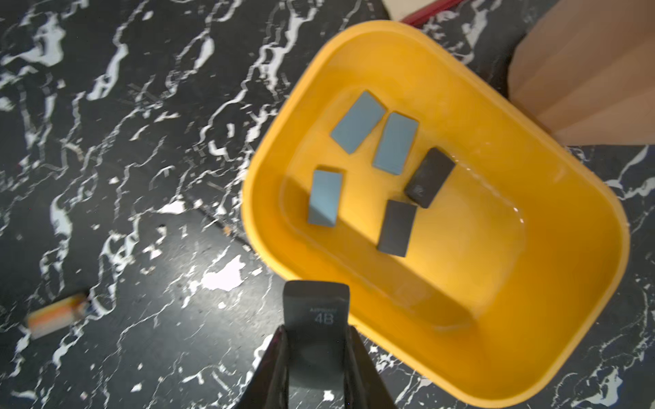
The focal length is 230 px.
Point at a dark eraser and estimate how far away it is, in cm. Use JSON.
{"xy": [316, 312], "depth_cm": 8.5}
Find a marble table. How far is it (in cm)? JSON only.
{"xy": [106, 212], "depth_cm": 20.2}
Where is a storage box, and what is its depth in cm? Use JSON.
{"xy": [549, 318], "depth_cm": 17.3}
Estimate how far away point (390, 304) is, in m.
0.210
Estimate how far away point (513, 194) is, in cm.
19.7
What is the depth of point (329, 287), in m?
0.087
